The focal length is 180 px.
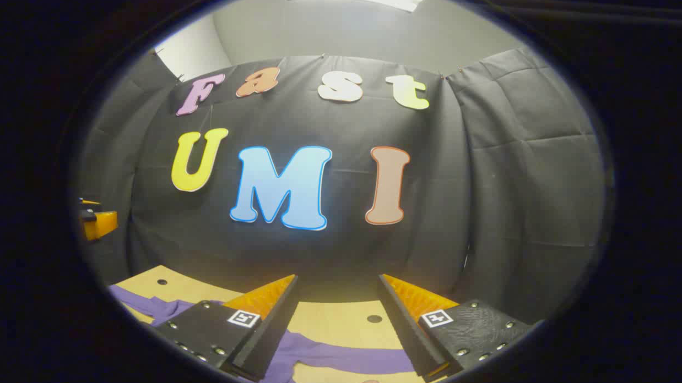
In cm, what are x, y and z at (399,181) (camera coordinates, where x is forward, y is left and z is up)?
(63.4, -21.6, 4.4)

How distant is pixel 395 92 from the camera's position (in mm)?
696

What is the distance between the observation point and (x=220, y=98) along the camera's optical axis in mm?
615

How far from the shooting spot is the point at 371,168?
0.632 meters

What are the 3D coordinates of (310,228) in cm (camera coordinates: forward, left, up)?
(57.2, 10.2, -13.8)

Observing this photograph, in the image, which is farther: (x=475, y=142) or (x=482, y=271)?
(x=475, y=142)

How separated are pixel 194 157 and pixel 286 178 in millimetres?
477

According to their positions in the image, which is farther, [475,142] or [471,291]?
[475,142]

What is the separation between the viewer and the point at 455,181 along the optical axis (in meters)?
0.623

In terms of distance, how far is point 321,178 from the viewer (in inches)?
23.62

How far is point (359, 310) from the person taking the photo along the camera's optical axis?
511mm

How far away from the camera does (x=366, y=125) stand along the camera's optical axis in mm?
651

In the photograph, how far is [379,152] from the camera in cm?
62.8

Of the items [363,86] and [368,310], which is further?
[363,86]

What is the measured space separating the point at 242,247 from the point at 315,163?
0.437 metres

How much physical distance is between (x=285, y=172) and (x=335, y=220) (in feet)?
0.824

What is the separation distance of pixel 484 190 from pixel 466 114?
439mm

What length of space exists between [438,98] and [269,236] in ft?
3.510

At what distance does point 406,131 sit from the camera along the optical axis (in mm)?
670

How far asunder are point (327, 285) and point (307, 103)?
82.2 centimetres

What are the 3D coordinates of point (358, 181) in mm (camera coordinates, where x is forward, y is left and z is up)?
(620, -61, 39)
